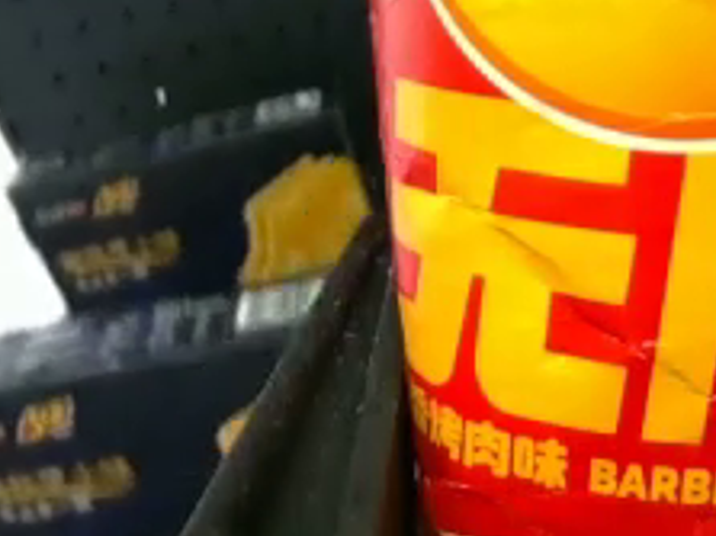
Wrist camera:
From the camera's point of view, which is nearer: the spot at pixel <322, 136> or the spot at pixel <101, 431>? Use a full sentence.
Between the spot at pixel <322, 136> and the spot at pixel <101, 431>, the one closer to the camera is the spot at pixel <101, 431>.
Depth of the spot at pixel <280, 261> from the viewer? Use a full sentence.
Seen from the camera, the spot at pixel <280, 261> lies at a depth of 20.7 inches.
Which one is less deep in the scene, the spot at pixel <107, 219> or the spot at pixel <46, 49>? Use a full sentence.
Of the spot at pixel <107, 219> and the spot at pixel <46, 49>, the shallower in depth is the spot at pixel <107, 219>.
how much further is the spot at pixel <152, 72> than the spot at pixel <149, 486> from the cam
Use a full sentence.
With the spot at pixel <149, 486> set to zero depth, the spot at pixel <152, 72> sits at 8.5 inches.
